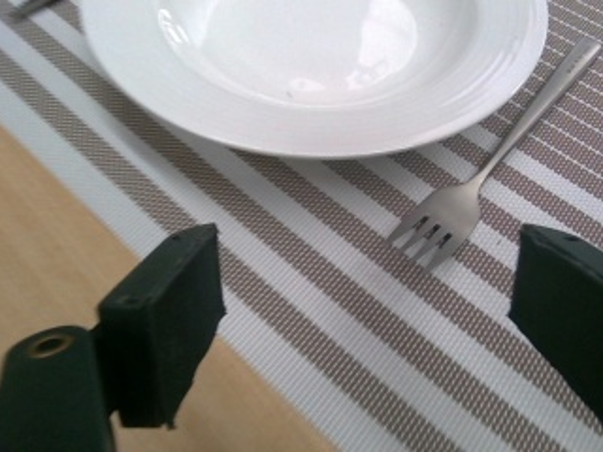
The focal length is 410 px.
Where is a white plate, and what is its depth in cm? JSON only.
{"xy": [309, 80], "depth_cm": 19.8}
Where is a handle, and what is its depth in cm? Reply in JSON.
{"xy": [583, 55], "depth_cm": 21.4}
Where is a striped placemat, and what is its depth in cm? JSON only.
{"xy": [385, 343], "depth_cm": 15.0}
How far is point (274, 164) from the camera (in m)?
0.183
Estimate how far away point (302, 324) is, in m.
0.152
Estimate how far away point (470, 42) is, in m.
0.187
